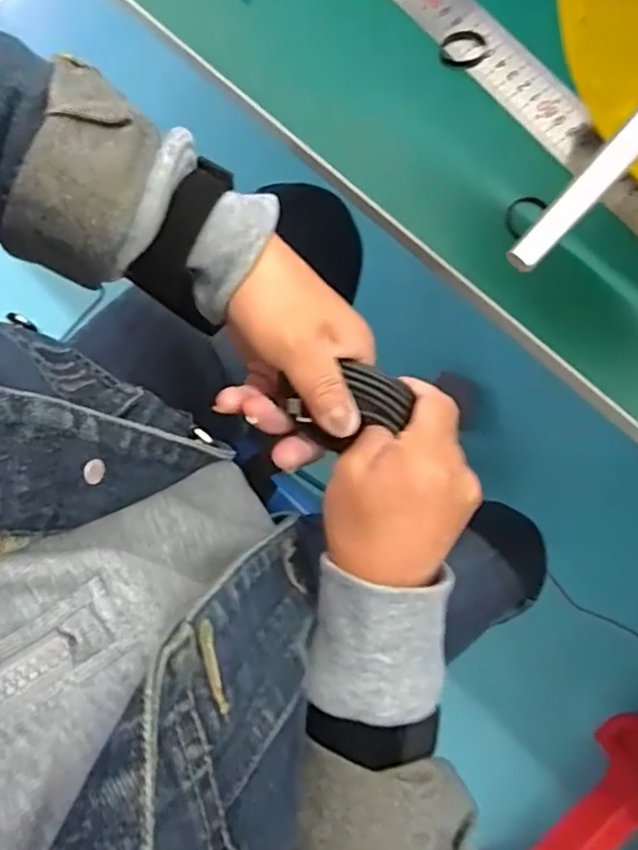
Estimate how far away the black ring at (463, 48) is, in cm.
38.7
